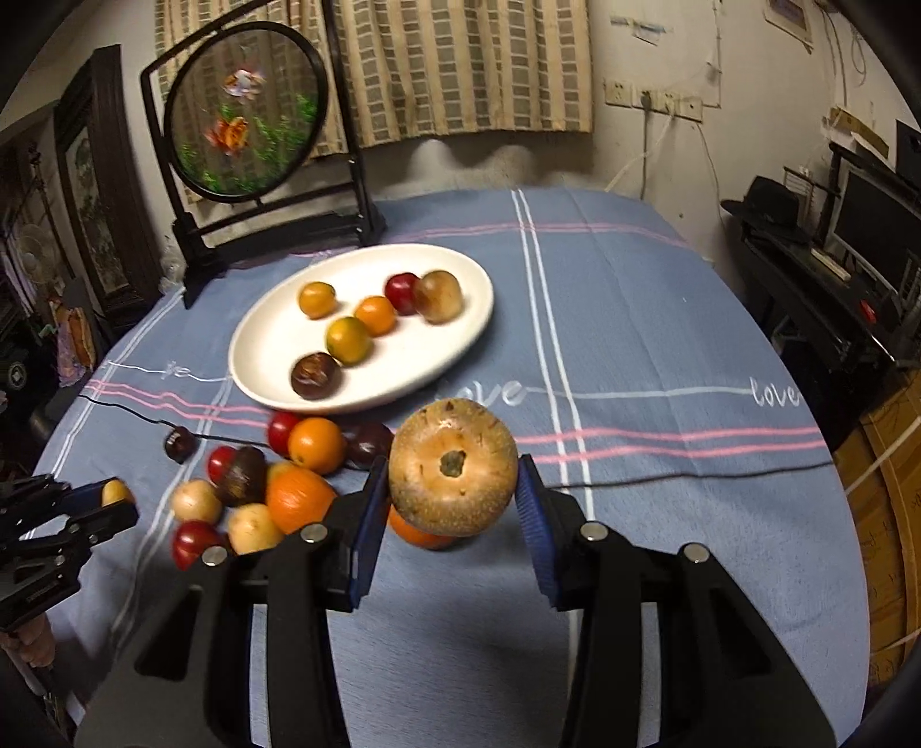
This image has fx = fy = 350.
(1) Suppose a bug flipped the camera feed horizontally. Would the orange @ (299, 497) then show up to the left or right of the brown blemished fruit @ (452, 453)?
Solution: Right.
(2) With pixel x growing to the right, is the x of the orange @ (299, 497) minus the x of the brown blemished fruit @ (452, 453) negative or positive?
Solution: Negative.
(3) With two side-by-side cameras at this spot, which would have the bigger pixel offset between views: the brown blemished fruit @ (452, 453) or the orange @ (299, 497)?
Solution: The brown blemished fruit.
